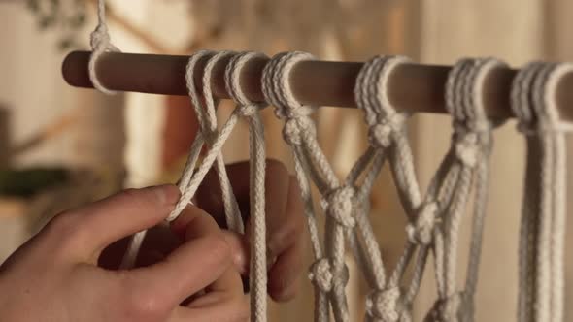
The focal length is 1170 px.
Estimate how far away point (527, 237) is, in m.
0.520
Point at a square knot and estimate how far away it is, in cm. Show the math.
Pixel: (423, 224)
Edge pixels: (415, 242), (434, 202)
Size in pixels = sqrt((434 - 415)^2 + (242 - 202)^2) = 44 px
True size ≈ 2.1 cm
Distance = focal length * true size / size in pixels = 1170 * 2.1 / 44 = 55.8 cm
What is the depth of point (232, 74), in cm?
60.2
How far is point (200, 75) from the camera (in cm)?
62.6
